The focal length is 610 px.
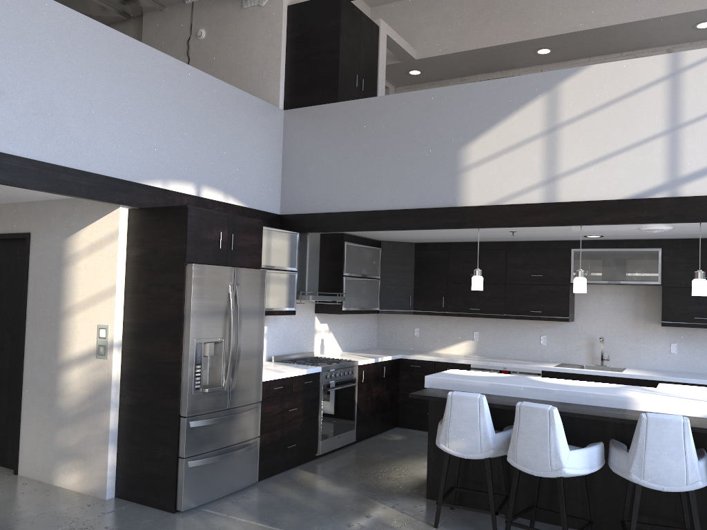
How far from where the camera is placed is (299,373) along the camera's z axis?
554cm

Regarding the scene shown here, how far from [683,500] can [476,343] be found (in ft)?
12.7

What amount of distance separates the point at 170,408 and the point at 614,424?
310 cm

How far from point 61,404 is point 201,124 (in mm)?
2589

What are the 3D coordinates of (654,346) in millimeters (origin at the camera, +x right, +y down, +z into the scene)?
(3289, 790, 6681)

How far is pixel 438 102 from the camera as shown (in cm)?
555

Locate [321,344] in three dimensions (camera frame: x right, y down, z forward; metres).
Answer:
(-0.37, 0.81, 7.12)

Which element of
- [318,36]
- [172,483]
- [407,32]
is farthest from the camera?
[407,32]

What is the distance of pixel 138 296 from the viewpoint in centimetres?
459

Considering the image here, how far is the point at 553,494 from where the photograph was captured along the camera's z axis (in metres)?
4.35

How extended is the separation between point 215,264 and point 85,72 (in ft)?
5.36

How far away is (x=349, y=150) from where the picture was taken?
600cm

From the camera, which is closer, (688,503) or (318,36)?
(688,503)

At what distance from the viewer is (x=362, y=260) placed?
723cm

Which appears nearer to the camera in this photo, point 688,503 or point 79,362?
point 688,503

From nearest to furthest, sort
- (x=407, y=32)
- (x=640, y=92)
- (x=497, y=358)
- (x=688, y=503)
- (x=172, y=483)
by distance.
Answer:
(x=688, y=503), (x=172, y=483), (x=640, y=92), (x=497, y=358), (x=407, y=32)

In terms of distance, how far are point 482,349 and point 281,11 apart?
4551 mm

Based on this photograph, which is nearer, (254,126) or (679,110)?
(679,110)

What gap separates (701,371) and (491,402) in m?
3.51

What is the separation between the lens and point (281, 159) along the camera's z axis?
638 centimetres

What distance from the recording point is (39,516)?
164 inches

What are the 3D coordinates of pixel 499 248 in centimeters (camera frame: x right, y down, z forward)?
(173, -30, 724)

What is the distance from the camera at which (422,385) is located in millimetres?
7274
